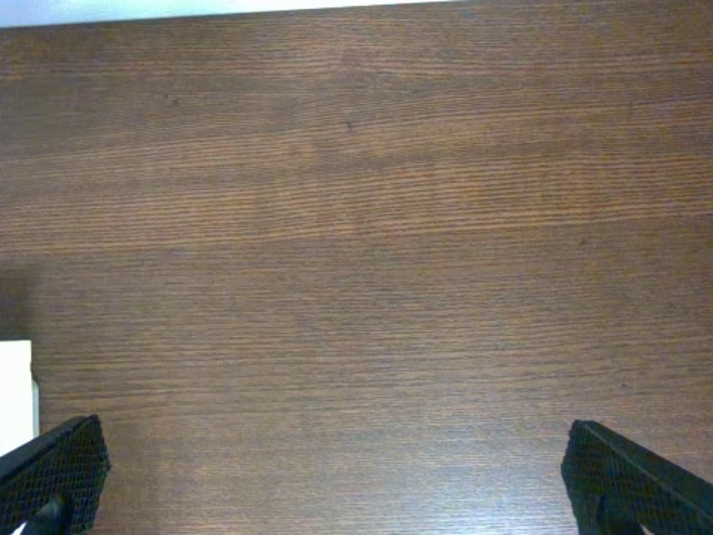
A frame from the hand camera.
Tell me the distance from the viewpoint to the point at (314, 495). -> Approximately 28.6 centimetres.
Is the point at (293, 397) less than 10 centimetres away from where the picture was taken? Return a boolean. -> False
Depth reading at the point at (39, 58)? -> Approximately 30.2 centimetres.
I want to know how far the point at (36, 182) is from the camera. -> Approximately 29.6 centimetres.
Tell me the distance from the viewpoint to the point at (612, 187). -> Approximately 30.7 centimetres.
